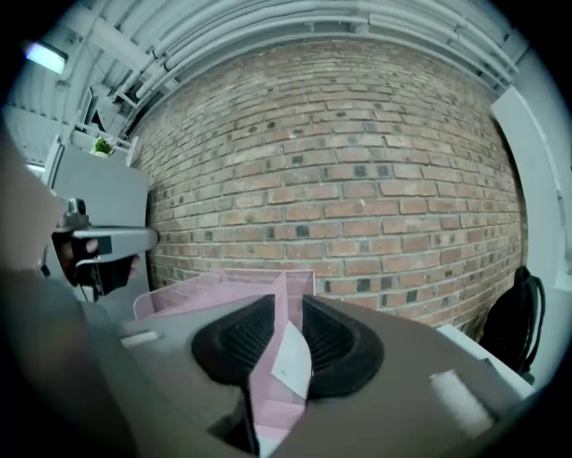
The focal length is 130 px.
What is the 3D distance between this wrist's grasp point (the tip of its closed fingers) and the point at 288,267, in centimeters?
31.9

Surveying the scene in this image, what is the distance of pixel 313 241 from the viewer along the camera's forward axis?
1.327 ft

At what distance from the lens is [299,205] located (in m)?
0.415

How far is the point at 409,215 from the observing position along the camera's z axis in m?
0.338

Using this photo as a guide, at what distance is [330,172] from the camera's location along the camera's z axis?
398 millimetres

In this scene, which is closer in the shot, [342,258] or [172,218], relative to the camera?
[342,258]

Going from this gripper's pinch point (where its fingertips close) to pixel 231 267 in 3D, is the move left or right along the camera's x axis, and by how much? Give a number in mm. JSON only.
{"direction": "left", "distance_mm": 187}

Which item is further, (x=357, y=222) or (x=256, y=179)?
(x=256, y=179)

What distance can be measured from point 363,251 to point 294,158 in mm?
370

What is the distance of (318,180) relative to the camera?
407mm

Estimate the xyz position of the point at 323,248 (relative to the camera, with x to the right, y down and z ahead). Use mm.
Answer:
(113, 58, 397)

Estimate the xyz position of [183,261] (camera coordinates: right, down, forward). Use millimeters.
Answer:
(-463, 149, 522)

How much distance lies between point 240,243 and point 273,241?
12.2cm

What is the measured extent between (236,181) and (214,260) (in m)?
0.314

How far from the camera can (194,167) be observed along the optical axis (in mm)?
529

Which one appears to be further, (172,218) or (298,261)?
(172,218)

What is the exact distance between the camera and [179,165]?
0.559m

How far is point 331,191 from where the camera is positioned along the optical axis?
0.396 metres

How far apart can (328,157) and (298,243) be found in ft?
0.969

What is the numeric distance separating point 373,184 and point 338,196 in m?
0.121

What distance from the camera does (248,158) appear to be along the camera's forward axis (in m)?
0.463

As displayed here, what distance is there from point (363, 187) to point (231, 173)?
464mm

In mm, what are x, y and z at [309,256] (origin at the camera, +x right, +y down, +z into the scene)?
(74, 84, 404)

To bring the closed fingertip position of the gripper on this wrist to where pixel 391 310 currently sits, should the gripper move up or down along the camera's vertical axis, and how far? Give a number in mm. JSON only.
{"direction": "down", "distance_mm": 217}

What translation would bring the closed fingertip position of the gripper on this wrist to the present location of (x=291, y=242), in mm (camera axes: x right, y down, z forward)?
(27, -9, 312)
